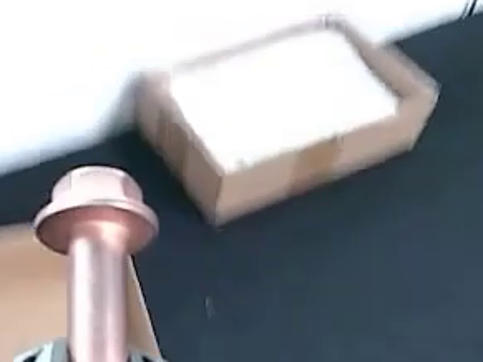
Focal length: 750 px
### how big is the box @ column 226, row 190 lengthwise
208 millimetres

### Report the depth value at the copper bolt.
137 millimetres

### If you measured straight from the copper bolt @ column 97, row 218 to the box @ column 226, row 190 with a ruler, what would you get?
402 millimetres

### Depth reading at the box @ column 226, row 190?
534 millimetres

